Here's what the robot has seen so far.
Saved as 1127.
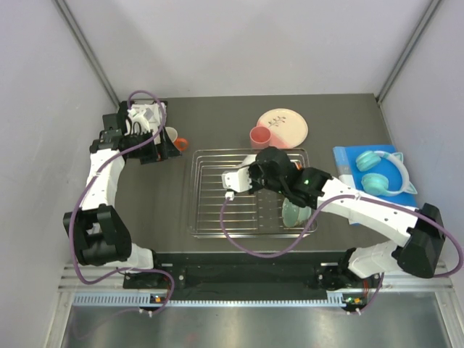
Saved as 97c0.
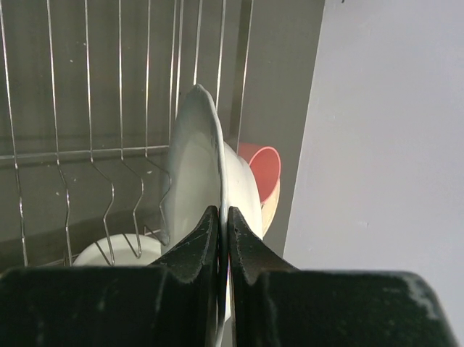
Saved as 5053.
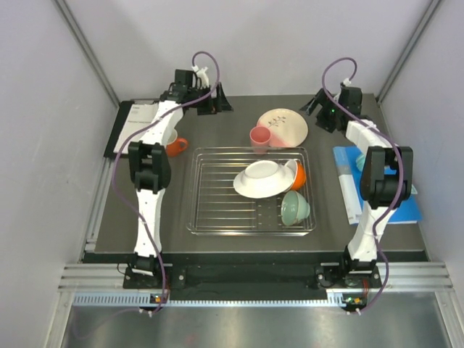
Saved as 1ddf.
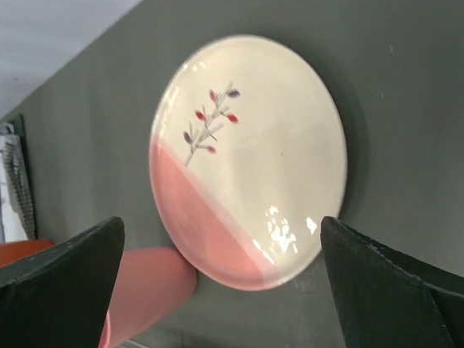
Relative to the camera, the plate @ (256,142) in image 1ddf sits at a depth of 26.5 cm.
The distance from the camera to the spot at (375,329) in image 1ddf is 9.6 cm.
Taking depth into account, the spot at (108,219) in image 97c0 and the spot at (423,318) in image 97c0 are 34.4 cm apart.
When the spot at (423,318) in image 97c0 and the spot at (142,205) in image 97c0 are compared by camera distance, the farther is the spot at (142,205) in image 97c0.
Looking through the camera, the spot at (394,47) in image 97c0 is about 51.5 cm away.
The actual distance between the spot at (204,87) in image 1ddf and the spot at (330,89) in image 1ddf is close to 11.8 cm.
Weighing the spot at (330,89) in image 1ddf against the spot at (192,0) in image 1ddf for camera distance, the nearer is the spot at (330,89) in image 1ddf.
